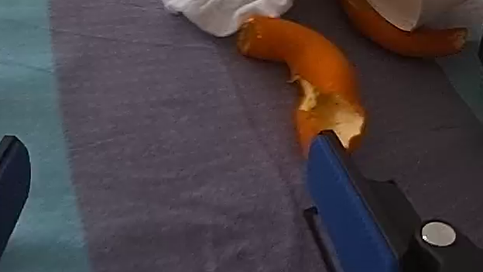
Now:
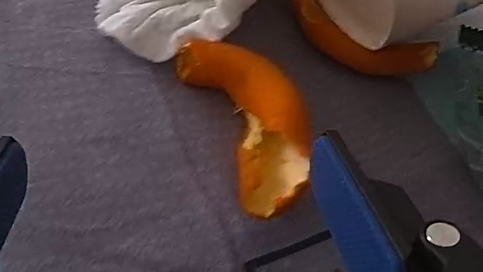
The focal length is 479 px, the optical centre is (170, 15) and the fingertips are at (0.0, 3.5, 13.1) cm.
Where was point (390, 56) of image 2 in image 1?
[421, 39]
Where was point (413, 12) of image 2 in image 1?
out of view
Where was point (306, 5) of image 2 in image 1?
out of view
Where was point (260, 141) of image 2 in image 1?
[315, 105]
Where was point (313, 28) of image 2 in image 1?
[355, 12]
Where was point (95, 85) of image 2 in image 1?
[164, 55]
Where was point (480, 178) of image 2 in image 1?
out of view
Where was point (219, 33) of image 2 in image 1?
[278, 10]
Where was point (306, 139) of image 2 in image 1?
[357, 101]
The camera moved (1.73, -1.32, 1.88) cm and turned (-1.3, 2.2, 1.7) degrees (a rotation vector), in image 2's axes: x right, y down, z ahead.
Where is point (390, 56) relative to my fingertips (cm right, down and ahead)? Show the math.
In image 1: (421, 39)
Lens distortion: too large to triangulate
Depth by eye: about 17.3 cm
Right of the camera: about 8.6 cm
Down from the camera: about 1.6 cm
From the fingertips = (right, down, depth) - fingertips = (8.6, 1.6, 17.3) - (0.0, 3.5, 13.1) = (8.6, -1.9, 4.2) cm
If I closed now, would that point be between the fingertips? no
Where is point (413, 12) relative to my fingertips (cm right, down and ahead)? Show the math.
In image 1: out of view, so can't triangulate
Depth by eye: about 14.3 cm
Right of the camera: about 8.0 cm
Down from the camera: about -0.1 cm
From the fingertips = (right, down, depth) - fingertips = (8.0, -0.1, 14.3) - (0.0, 3.5, 13.1) = (8.0, -3.6, 1.2) cm
If I closed now, would that point be between the fingertips? no
